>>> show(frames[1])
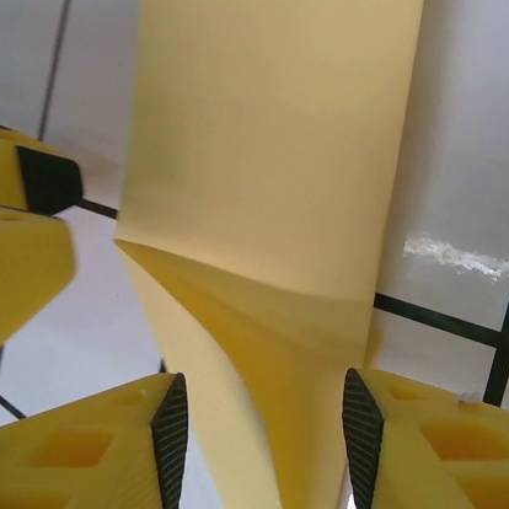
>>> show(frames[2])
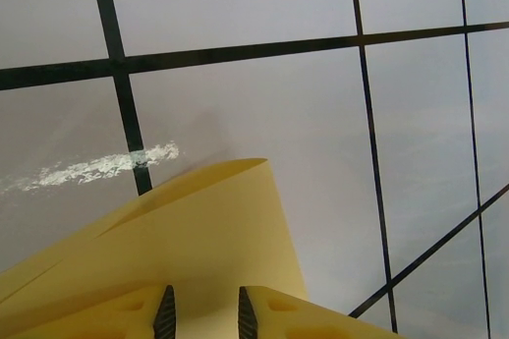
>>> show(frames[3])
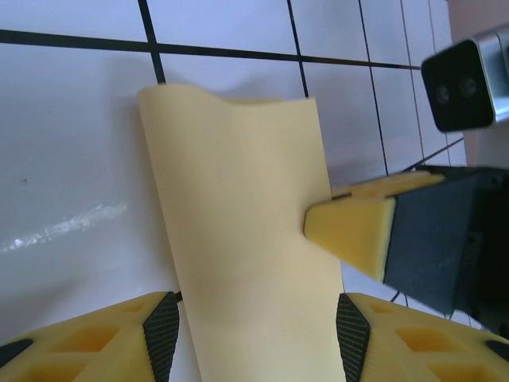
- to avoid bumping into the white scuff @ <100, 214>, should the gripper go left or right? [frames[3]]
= right
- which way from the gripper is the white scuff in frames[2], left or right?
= left
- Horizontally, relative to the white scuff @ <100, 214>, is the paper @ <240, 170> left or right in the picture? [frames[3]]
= right
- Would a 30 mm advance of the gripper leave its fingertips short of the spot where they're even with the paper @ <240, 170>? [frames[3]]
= yes
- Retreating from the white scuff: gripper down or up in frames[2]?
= down
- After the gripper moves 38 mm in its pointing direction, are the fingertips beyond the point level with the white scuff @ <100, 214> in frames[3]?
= yes
